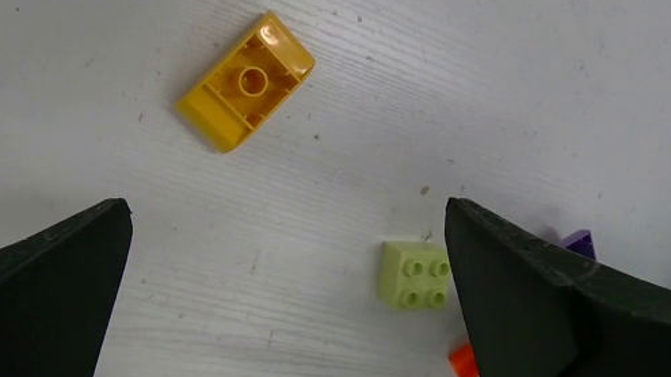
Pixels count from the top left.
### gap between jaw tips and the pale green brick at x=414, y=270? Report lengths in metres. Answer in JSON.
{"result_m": 0.145}

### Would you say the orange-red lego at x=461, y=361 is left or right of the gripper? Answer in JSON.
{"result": "right"}

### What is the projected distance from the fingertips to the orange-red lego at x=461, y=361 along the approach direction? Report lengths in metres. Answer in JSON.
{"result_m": 0.018}

